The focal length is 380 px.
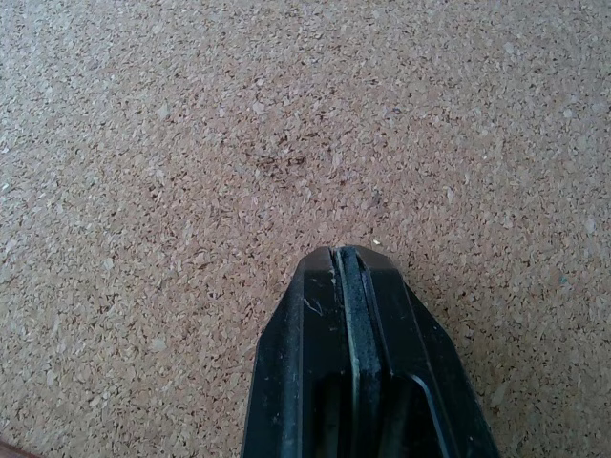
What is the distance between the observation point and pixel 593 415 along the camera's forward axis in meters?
0.09

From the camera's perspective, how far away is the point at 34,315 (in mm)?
107

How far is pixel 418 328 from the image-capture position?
6.5 centimetres

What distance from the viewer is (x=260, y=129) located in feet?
0.40

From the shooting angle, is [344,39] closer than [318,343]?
No

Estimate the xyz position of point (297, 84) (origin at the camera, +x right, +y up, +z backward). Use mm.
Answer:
(-3, 49, -126)

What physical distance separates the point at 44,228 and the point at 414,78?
0.13m

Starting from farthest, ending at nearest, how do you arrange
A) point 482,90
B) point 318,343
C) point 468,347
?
point 482,90 > point 468,347 > point 318,343

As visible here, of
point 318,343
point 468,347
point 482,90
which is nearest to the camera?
point 318,343

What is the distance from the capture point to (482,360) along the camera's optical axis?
3.72 inches

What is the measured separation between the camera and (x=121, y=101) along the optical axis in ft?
0.43

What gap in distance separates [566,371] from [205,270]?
0.10m

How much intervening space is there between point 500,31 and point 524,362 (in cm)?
10.6

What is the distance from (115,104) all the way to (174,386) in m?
0.10

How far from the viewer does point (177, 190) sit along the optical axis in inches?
4.60

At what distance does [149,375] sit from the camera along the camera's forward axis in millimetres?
99

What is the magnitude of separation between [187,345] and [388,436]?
60mm

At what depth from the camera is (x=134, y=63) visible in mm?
136

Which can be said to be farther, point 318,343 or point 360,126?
point 360,126

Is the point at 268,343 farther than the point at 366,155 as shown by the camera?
No

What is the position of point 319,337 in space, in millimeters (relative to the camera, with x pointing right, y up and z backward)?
(2, -18, -64)

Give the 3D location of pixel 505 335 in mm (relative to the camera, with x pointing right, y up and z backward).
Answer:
(51, -27, -96)

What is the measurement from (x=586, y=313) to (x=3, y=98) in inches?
7.82
